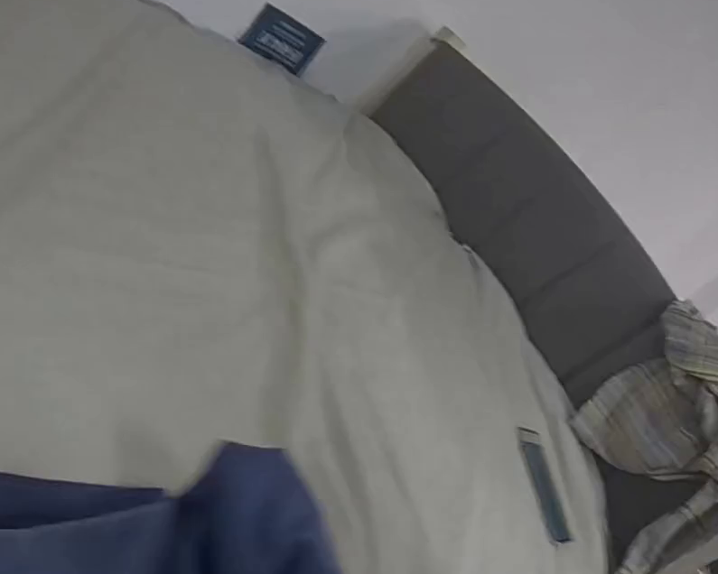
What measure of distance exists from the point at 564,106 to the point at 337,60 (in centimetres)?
77.4

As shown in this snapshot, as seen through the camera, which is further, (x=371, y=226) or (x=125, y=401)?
(x=371, y=226)

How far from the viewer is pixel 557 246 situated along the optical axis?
3.059ft

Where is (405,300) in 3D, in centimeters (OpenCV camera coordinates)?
(5.5, 1.4, 63.0)

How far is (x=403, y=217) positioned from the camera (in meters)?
0.842

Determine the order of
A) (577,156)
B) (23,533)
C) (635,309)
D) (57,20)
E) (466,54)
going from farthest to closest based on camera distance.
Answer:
(577,156), (466,54), (635,309), (57,20), (23,533)

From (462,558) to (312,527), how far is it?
19.8 centimetres

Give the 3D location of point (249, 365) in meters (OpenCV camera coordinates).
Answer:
(-0.075, 0.053, 0.346)

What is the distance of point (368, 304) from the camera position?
1.791 ft

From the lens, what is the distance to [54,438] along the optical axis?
0.203m

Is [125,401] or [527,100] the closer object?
[125,401]

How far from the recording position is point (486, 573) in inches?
16.50

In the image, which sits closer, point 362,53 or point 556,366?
point 556,366

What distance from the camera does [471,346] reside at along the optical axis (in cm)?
71.4

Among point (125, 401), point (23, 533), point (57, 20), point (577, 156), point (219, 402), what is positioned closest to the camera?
point (23, 533)

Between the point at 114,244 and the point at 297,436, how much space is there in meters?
0.181

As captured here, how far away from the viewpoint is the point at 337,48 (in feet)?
3.996

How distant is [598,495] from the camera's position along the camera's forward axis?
29.01 inches

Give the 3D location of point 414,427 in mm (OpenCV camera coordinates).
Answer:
(54, 126, 468)

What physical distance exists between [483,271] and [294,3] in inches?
27.62

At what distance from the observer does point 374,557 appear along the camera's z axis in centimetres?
31.9

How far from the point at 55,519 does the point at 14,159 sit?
257 mm

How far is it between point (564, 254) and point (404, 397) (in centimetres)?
57.5
